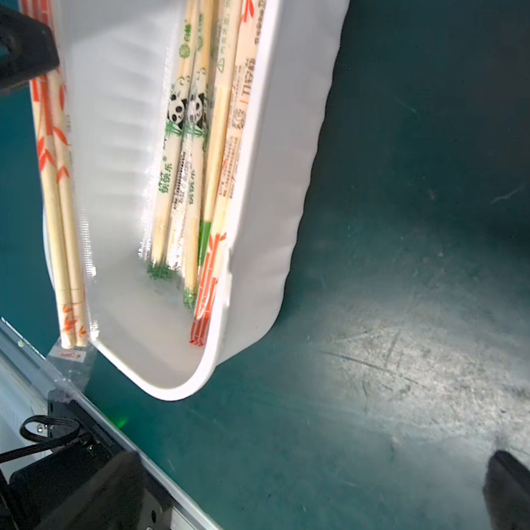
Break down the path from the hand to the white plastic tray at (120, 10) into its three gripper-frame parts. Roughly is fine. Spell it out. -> Eleven centimetres left, then twelve centimetres up, then nineteen centimetres forward
